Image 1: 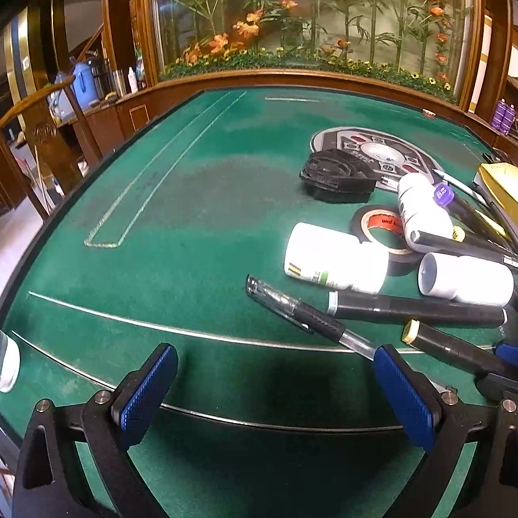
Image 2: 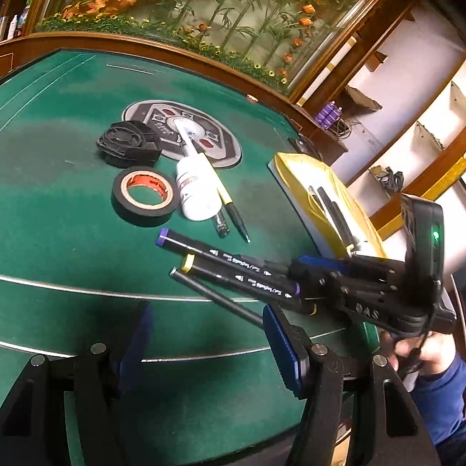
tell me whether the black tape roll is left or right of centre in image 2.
left

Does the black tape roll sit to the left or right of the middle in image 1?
right

